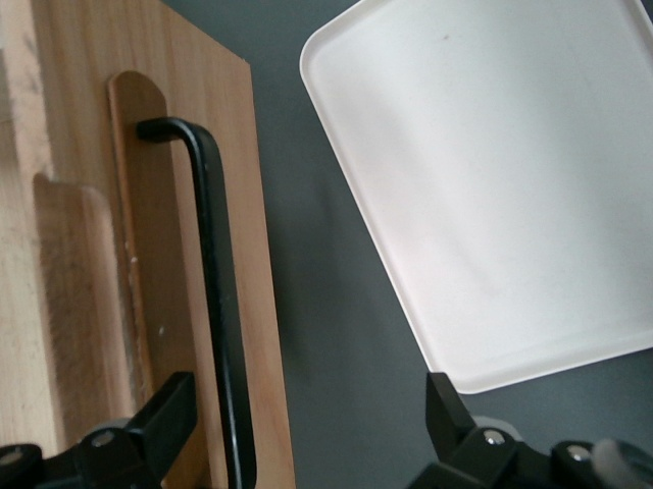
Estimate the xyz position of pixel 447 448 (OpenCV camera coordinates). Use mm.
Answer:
(34, 59, 113)

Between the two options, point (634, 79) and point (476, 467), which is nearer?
point (476, 467)

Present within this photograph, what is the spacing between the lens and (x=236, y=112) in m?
0.231

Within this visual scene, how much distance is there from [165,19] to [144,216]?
0.322ft

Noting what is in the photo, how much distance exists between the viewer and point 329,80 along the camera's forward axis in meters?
0.400

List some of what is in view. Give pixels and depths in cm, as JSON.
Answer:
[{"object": "handle bar", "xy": [214, 285], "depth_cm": 14.8}]

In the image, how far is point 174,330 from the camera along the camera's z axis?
15.7 cm

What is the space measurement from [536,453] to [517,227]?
28.9 cm

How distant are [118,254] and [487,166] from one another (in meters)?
0.319

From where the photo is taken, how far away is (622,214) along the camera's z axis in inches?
12.88

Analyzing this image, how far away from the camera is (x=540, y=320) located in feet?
1.160

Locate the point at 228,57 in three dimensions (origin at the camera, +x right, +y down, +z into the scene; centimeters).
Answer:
(-6.1, -11.1, 23.1)

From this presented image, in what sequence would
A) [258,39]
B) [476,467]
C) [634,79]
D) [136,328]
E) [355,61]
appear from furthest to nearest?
[258,39], [355,61], [634,79], [136,328], [476,467]

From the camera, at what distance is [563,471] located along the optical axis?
0.291ft

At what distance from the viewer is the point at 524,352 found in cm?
36.0

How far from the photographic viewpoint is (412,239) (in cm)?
38.5

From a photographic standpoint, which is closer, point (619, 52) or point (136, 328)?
point (136, 328)

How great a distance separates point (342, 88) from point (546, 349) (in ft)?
1.039
